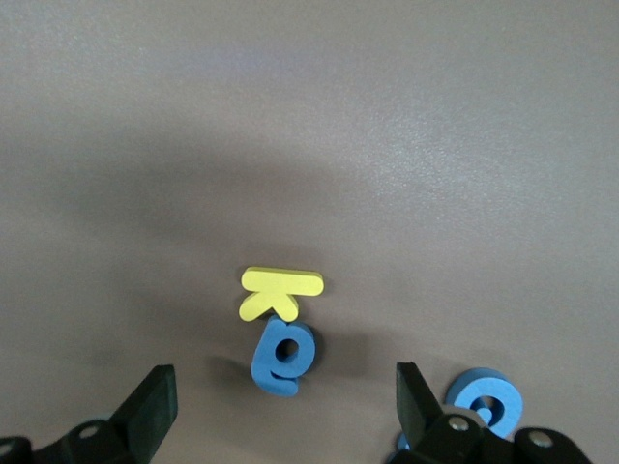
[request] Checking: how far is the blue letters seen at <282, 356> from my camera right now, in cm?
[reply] 16.5cm
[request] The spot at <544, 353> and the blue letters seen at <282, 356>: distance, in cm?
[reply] 11.9cm
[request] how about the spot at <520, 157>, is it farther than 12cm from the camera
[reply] Yes
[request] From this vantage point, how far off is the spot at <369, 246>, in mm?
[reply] 160mm
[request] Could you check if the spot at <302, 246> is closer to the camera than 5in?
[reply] No
